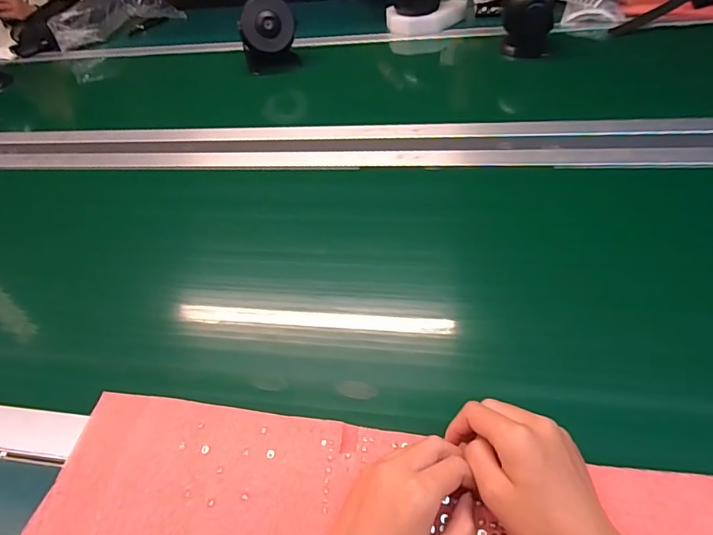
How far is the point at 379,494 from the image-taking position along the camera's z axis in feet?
0.884

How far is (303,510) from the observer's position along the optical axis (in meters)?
0.312

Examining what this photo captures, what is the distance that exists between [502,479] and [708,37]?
3.726 ft

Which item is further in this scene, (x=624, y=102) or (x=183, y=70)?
(x=183, y=70)

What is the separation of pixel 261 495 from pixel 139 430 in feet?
0.394

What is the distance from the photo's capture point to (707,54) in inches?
38.93

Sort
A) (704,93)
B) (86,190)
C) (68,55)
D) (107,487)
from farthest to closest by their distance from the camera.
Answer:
(68,55) → (704,93) → (86,190) → (107,487)

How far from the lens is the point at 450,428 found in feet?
1.057

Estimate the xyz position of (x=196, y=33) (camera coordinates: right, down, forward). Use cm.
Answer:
(-49.5, -72.5, 138.3)

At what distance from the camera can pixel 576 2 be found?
1.008 m

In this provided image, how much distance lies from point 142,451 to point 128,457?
1.1cm

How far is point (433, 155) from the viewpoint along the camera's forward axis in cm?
63.9

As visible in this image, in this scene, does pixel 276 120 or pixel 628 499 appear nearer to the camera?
pixel 628 499

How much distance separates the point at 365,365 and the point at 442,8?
934 mm

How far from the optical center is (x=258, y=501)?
0.319 metres

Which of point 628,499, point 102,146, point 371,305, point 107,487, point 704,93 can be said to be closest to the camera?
point 628,499

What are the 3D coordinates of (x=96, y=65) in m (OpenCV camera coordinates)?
(-0.713, -0.552, 1.220)

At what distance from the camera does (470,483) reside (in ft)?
0.946

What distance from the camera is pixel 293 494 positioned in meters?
0.320

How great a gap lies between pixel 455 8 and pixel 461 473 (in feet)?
3.416

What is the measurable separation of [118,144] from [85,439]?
0.575 m

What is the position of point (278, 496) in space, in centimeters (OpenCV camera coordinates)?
(-5.5, 16.2, 31.9)

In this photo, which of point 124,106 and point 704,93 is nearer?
point 704,93
